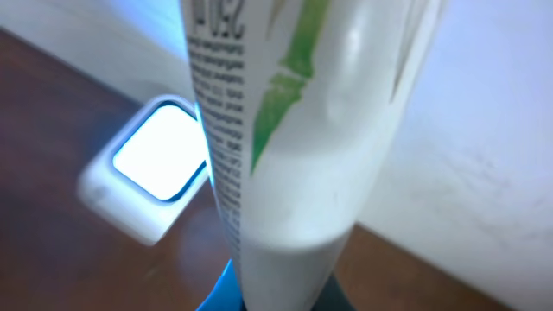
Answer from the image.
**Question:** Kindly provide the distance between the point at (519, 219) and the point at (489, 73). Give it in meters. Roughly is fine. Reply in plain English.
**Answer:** A straight line from the point at (519, 219) to the point at (489, 73) would be 0.21 m long.

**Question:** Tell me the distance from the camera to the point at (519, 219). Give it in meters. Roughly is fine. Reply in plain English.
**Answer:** The point at (519, 219) lies at roughly 0.31 m from the camera.

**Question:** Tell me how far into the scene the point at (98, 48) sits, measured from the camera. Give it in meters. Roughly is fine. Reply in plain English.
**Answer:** From where the picture was taken, the point at (98, 48) is about 0.31 m away.

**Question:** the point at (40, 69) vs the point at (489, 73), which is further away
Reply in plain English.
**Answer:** Out of the point at (40, 69) and the point at (489, 73), the one further from the camera is the point at (40, 69).

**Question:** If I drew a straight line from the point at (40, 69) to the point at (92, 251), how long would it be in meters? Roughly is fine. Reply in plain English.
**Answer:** From the point at (40, 69) to the point at (92, 251) it is 0.22 m.

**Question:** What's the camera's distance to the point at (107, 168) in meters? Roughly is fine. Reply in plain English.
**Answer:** In camera coordinates, the point at (107, 168) has a depth of 0.26 m.

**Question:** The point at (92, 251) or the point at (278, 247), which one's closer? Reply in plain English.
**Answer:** Weighing the point at (278, 247) against the point at (92, 251) for camera distance, the nearer is the point at (278, 247).

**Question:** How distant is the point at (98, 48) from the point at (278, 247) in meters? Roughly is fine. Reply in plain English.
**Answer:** The distance from the point at (278, 247) to the point at (98, 48) is 0.34 m.

